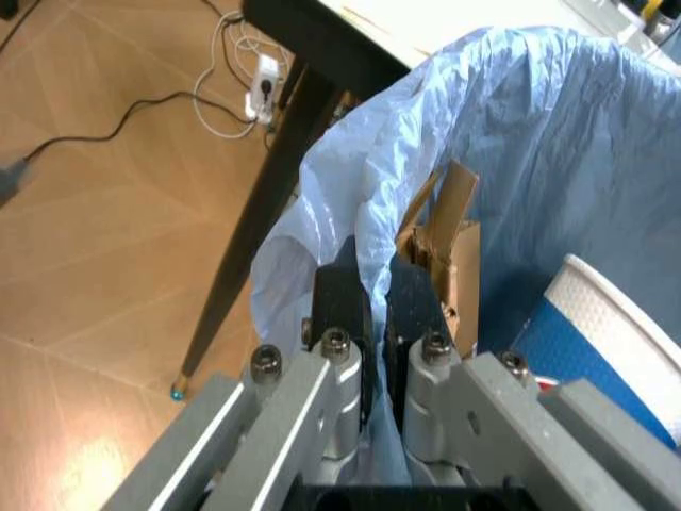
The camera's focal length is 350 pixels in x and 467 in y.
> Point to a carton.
(448, 250)
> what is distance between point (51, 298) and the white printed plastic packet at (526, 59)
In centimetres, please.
This image doesn't seem to have a white printed plastic packet in it.
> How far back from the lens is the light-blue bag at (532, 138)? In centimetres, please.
17.2 cm, roughly.
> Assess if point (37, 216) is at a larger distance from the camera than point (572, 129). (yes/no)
Yes
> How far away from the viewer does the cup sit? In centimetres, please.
Approximately 16.3 cm.
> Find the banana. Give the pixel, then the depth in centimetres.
No banana in view, so I can't say.
